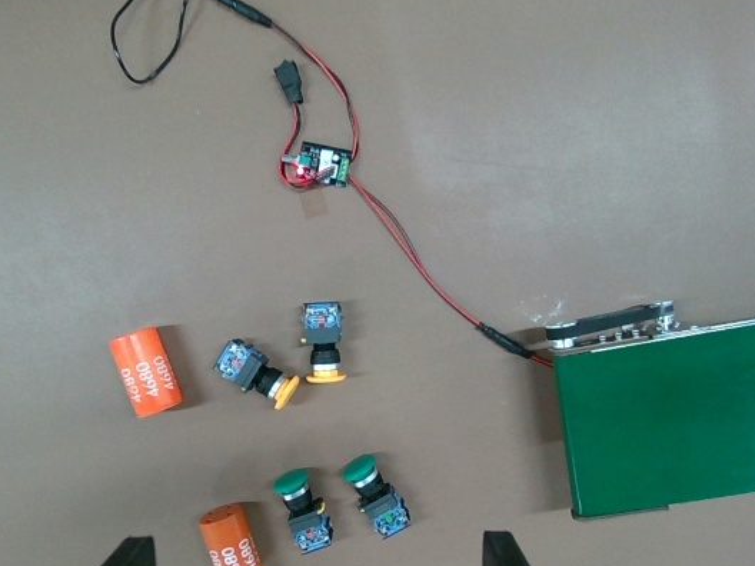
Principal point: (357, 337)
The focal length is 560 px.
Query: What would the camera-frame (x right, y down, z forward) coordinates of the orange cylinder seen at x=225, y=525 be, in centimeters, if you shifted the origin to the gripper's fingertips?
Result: (-12.1, 12.3, 38.2)
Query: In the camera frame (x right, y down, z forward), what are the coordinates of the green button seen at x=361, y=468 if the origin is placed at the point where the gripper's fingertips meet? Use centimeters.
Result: (1.4, 6.6, 37.9)
